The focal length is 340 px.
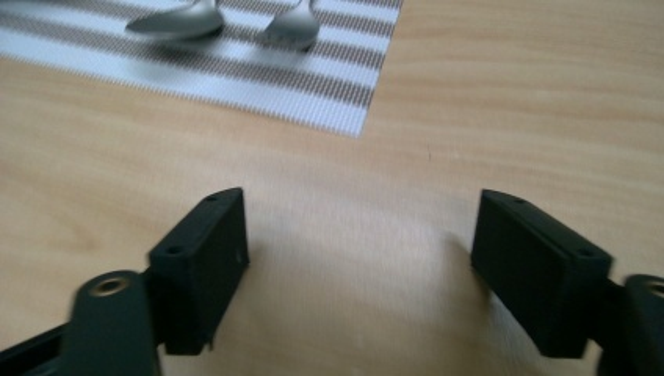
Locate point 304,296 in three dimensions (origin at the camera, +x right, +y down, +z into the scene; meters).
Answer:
(-0.008, 0.032, 0.099)

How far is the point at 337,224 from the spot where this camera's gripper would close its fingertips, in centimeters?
0.9

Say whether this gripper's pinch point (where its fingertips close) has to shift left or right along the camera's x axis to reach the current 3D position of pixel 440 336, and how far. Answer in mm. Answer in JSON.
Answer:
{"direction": "right", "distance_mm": 21}

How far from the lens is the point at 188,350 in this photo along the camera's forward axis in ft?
0.212

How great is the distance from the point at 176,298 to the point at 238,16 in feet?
0.480

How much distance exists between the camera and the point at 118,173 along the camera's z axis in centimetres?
12.0

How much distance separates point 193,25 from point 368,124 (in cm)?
9.2

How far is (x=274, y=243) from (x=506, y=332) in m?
0.071

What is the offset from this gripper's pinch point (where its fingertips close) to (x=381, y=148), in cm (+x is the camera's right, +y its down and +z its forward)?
(0.9, -2.1, 1.3)

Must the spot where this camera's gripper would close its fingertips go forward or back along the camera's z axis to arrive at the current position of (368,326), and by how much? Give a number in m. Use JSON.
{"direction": "back", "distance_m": 0.018}

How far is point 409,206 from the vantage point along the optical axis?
113 mm

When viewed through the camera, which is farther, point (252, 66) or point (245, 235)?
point (252, 66)

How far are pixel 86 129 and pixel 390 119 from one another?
0.117 m

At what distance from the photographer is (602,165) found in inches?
4.80

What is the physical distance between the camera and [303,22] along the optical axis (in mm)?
160

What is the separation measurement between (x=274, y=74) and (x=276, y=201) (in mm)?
61

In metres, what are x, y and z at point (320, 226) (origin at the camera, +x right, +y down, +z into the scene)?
(-0.004, 0.012, 0.110)

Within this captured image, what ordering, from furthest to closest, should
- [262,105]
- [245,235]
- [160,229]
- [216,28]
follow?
[216,28]
[262,105]
[160,229]
[245,235]

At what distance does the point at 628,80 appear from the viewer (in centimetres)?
14.4

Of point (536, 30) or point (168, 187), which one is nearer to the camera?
point (168, 187)

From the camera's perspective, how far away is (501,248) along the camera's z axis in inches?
3.05

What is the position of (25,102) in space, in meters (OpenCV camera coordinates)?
(-0.123, -0.034, 0.136)

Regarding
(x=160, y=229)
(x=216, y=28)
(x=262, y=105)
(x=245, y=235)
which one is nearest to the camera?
(x=245, y=235)

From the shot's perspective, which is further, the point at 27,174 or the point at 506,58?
the point at 506,58

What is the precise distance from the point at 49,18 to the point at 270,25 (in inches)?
4.27

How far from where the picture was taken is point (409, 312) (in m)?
0.097

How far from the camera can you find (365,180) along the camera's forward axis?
0.118 metres
